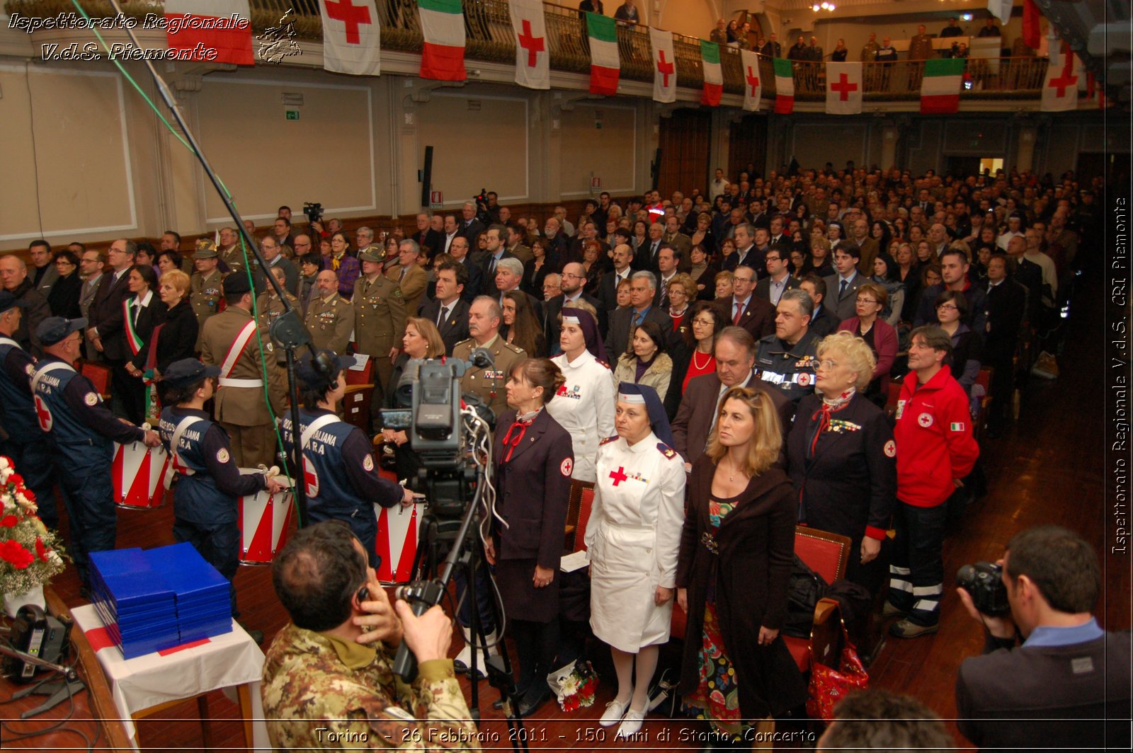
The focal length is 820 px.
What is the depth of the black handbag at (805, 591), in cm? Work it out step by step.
Endpoints: (799, 557), (786, 634)
True span ≈ 31.4 cm
Span in pixels = √((799 − 786)² + (634 − 557)²) = 78 px
Distance from the camera = focal length × true span / span in pixels = 820 × 31.4 / 78 = 330.1 cm
